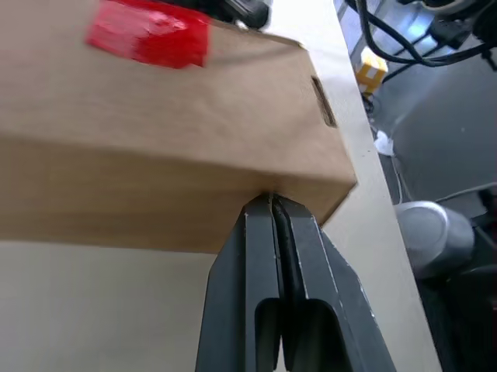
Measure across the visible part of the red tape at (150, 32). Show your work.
Physical size ≈ 4.1 cm
Endpoints: (93, 23), (207, 42)
Apparent size = √((207 − 93)² + (42 − 23)²) = 116 px
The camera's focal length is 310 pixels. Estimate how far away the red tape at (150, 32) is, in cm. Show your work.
Depth = focal length × physical size / apparent size = 310 × 4.1 / 116 = 11.0 cm
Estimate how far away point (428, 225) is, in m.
0.343
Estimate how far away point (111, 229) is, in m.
0.103
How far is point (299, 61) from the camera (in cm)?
13.6
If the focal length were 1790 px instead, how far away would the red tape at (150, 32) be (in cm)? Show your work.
Depth = focal length × physical size / apparent size = 1790 × 4.1 / 116 = 63.3 cm
